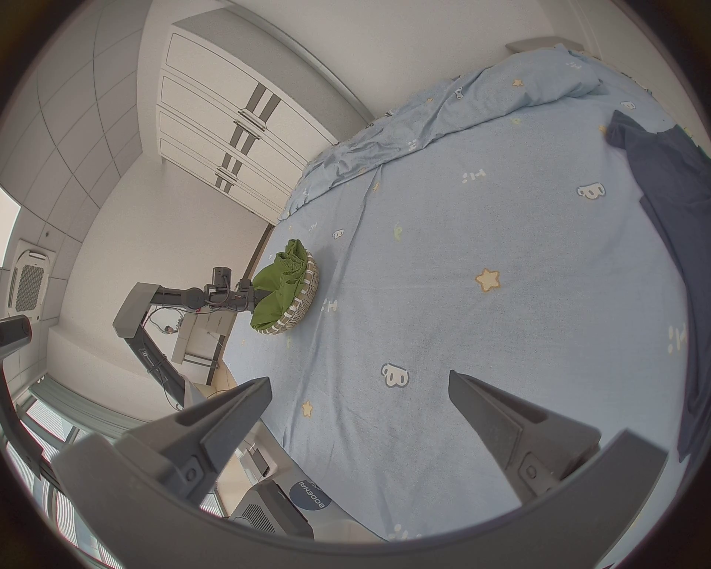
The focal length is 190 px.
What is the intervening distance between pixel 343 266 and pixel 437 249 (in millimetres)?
239

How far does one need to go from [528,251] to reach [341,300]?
37.0 centimetres

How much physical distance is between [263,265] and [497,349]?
3.717 feet

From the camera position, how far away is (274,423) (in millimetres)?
416

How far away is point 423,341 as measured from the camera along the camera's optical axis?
0.899 feet

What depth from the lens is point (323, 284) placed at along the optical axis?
1.691 ft

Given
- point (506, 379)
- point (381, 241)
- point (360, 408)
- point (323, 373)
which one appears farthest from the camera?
point (381, 241)

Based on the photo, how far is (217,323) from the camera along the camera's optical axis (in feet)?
8.772

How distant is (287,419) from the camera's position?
0.392 metres

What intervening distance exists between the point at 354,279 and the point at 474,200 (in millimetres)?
299

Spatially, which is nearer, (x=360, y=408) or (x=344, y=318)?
(x=360, y=408)

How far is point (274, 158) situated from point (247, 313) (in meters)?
1.242

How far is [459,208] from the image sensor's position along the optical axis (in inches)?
12.69

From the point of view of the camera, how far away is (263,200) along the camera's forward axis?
1.891m

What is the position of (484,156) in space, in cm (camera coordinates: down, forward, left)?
(-27.9, 31.9, -28.4)

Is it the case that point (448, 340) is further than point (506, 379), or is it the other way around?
point (448, 340)

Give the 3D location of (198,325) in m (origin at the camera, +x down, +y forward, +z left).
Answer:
(0.640, 2.481, 2.468)

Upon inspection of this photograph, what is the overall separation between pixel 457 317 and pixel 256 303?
50.9 centimetres

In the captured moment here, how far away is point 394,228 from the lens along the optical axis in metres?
0.425

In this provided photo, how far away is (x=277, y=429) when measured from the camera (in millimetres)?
397

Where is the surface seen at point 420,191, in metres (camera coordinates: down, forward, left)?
(-0.221, 0.414, -0.157)

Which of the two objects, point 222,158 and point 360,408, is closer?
point 360,408

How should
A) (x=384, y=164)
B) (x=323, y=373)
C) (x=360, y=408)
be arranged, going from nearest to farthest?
(x=360, y=408) < (x=323, y=373) < (x=384, y=164)
